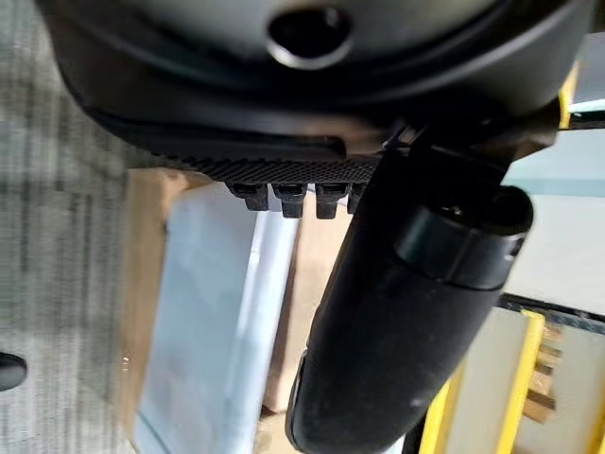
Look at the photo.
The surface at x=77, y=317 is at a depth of 19.4 inches.
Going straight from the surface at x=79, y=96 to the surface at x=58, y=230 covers 21.4 inches.
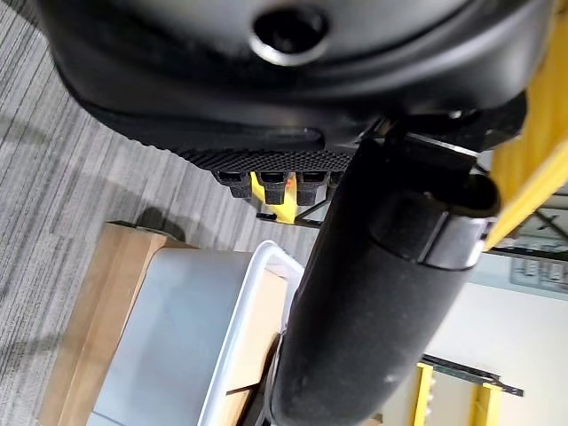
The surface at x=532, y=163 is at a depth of 21.5 inches.
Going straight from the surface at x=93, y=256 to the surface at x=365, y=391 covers 29.7 inches.
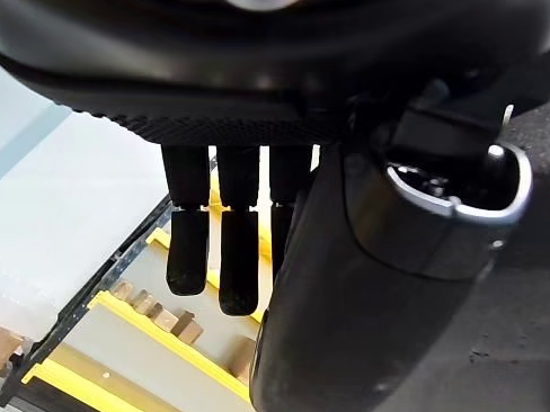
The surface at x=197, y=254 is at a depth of 5.5 inches.
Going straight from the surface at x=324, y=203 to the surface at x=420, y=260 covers 0.8 inches.
